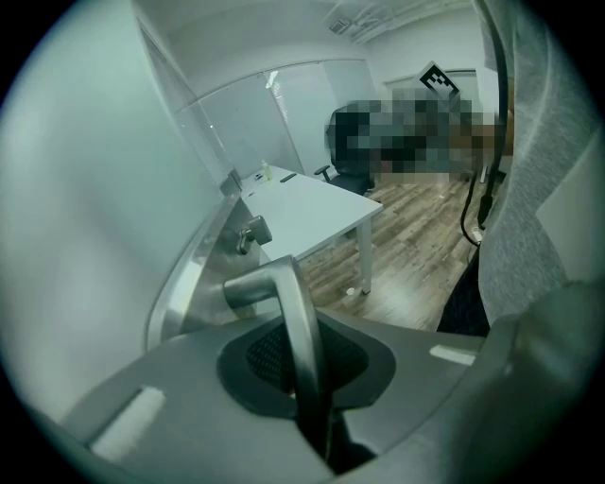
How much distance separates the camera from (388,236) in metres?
1.230

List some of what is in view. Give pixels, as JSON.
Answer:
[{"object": "small thumb-turn", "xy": [252, 232]}]

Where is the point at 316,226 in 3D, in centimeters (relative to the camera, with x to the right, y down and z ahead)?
(5.3, -4.6, 54.1)

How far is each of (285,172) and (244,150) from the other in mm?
1218

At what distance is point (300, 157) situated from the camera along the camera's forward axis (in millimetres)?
2394

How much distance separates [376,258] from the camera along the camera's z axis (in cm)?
111.9

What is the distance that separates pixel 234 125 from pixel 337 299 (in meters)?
2.682

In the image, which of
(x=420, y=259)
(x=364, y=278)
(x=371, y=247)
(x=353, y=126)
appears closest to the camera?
(x=371, y=247)

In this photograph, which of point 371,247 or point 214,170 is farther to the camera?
point 214,170

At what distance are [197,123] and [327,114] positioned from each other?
227.9cm

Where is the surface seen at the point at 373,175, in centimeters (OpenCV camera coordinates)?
(70.8, -62.6, 125.7)

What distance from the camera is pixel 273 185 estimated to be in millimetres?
1182

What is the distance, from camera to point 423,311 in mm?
692

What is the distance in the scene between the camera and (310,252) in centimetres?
47.5

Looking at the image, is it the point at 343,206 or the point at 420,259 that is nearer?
the point at 343,206

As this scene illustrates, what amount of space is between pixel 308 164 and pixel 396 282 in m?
2.427

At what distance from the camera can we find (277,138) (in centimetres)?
208.7

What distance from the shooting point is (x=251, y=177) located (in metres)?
1.979
